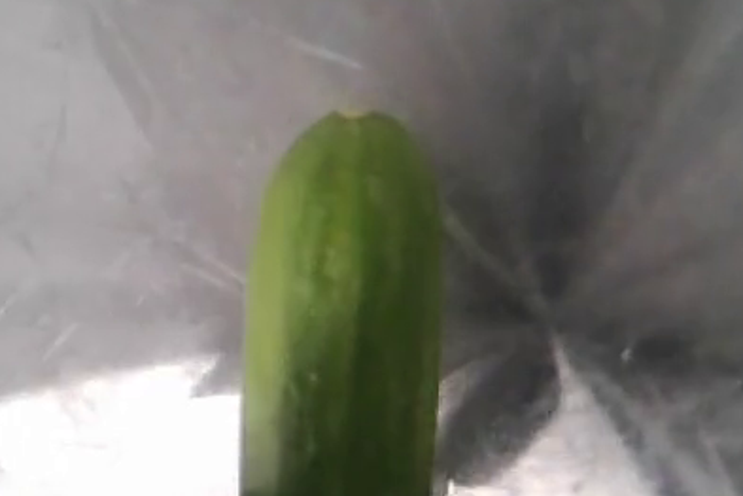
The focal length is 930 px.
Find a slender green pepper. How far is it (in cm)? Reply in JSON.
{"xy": [343, 368], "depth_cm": 10.3}
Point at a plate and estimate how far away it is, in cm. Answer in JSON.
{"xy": [2, 195], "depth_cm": 14.7}
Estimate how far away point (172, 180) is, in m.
0.141
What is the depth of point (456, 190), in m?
0.133
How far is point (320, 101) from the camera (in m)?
0.134
